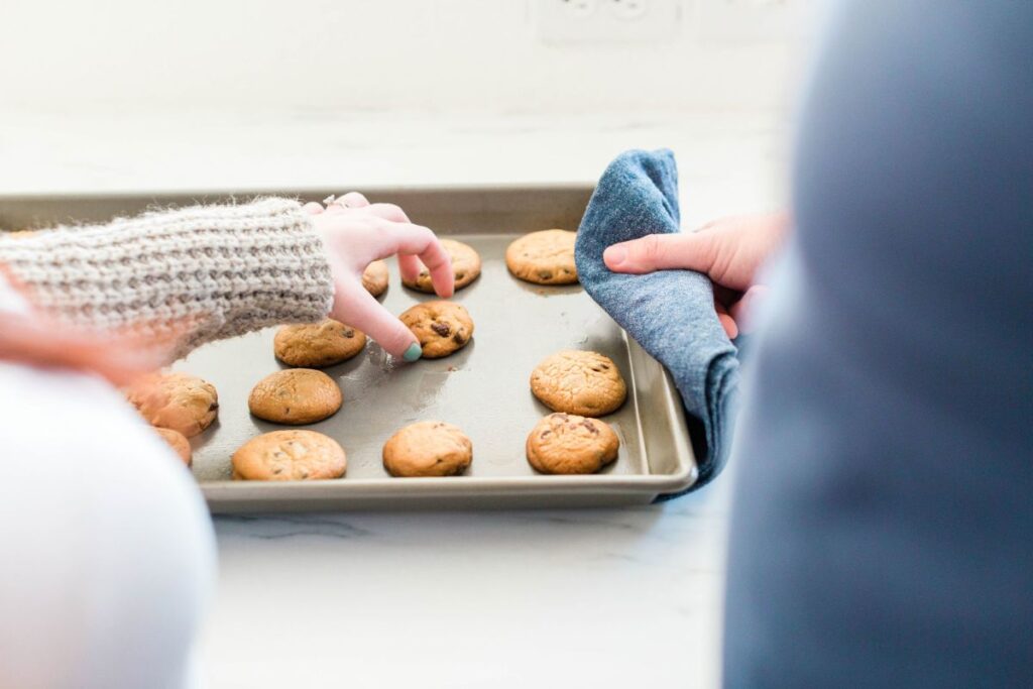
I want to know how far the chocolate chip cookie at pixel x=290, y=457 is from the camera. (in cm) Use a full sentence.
The chocolate chip cookie at pixel x=290, y=457 lies at roughly 82.9 centimeters from the camera.
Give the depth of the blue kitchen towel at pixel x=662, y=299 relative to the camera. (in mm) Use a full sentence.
The range from the camera to the blue kitchen towel at pixel x=662, y=299 is 872 millimeters.
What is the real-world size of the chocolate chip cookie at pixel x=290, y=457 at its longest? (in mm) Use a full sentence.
The estimated length of the chocolate chip cookie at pixel x=290, y=457 is 67 millimeters.
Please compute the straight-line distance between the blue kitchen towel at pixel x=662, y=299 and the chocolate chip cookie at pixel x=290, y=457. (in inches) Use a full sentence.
In the real scene, the blue kitchen towel at pixel x=662, y=299 and the chocolate chip cookie at pixel x=290, y=457 are separated by 9.7 inches, point to point.
